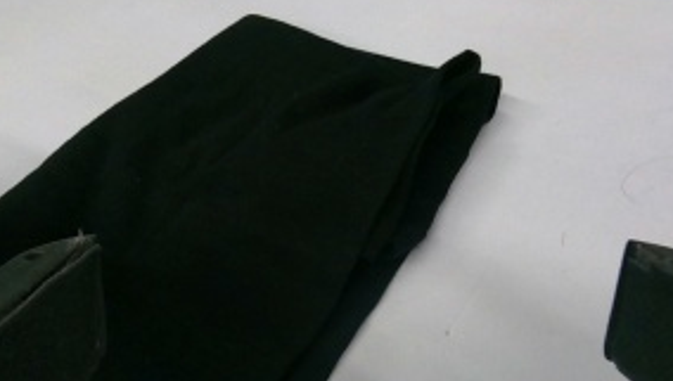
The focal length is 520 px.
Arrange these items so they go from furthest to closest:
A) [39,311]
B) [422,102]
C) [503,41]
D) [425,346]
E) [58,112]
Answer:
1. [58,112]
2. [503,41]
3. [422,102]
4. [425,346]
5. [39,311]

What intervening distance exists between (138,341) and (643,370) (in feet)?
0.58

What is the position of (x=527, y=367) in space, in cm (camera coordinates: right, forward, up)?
(6.4, 17.6, -6.0)

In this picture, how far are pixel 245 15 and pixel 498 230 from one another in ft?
0.71

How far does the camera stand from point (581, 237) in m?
0.20

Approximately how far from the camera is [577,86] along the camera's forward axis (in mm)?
260

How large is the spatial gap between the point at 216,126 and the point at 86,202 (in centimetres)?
7.8

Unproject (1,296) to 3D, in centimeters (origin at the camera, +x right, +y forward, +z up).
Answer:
(-4.3, 6.3, -1.4)

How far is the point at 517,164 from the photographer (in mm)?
234

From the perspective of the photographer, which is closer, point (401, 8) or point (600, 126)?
point (600, 126)

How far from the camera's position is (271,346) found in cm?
19.2

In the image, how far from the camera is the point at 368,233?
20.7cm

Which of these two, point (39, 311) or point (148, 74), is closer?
point (39, 311)

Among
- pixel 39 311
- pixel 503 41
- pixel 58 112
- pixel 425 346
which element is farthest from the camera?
pixel 58 112

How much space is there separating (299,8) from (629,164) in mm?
226

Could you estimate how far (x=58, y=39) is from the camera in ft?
1.28

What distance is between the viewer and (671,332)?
0.265ft

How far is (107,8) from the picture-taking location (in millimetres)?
408

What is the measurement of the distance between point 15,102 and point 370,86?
252mm

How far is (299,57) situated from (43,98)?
0.596 feet

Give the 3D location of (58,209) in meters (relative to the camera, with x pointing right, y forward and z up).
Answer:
(-0.138, 0.246, -0.009)

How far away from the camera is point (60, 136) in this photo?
307mm
